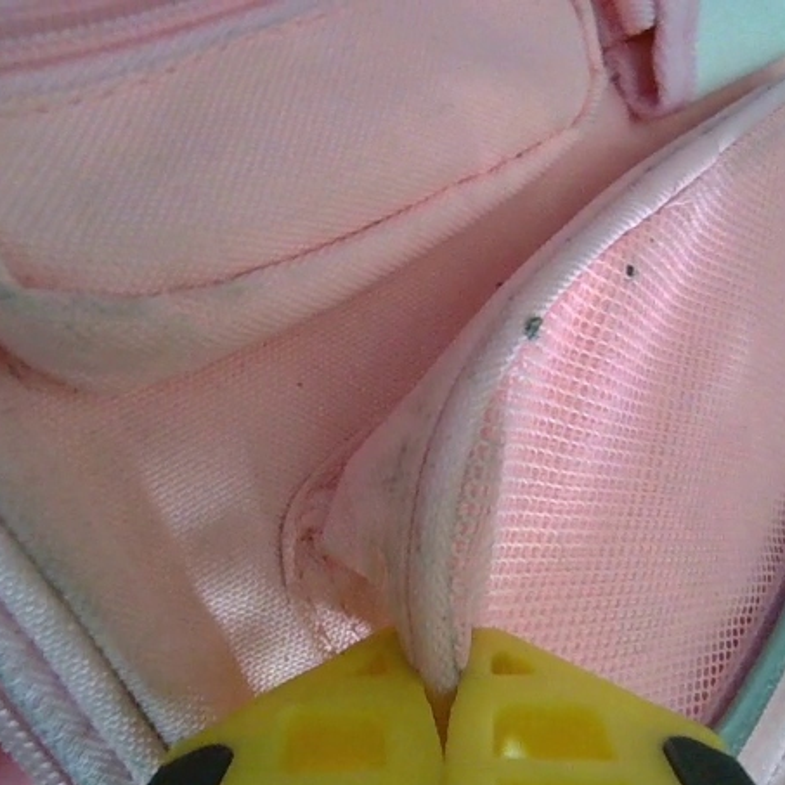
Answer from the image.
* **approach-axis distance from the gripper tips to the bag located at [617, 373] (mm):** 35
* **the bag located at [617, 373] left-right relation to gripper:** right
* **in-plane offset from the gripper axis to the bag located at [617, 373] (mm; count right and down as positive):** (28, -29)
